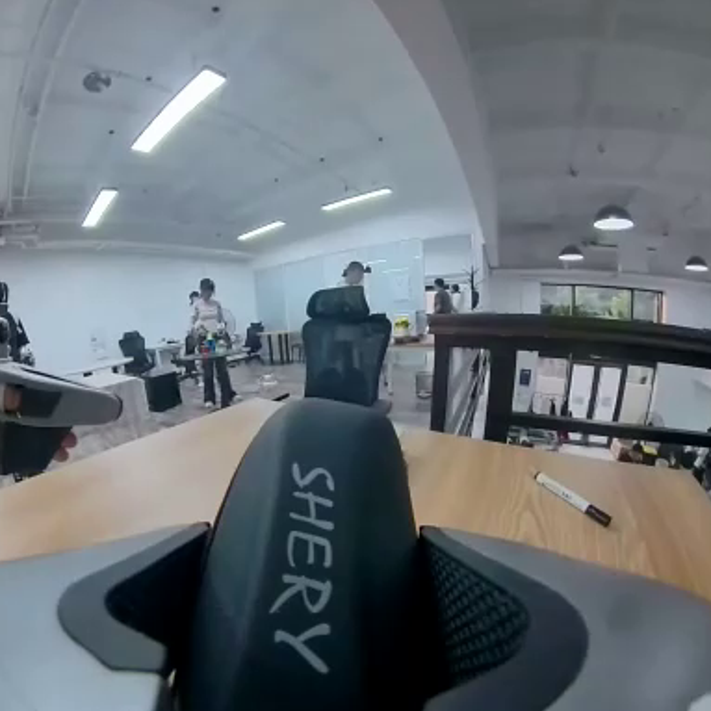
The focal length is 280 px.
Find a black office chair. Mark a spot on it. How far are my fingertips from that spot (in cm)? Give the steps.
Where the fingertips would meet: at (300, 521), depth ~ 10.7 cm
Black office chair: at (346, 357), depth ~ 146.3 cm
Ahead = object depth - fingertip depth = 146.3 - 10.7 = 135.6 cm
Right of the fingertips ~ 16.0 cm
Down from the fingertips ~ -22.9 cm
Total distance = sqrt(ahead**2 + right**2 + down**2) = sqrt(135.6**2 + 16.0**2 + (-22.9)**2) = 138.4 cm
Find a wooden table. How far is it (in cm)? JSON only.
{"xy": [142, 481], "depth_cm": 47.2}
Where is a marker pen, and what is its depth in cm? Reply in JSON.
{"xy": [568, 500], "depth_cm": 31.5}
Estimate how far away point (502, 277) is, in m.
5.158
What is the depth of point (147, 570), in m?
0.064
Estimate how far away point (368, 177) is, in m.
3.781
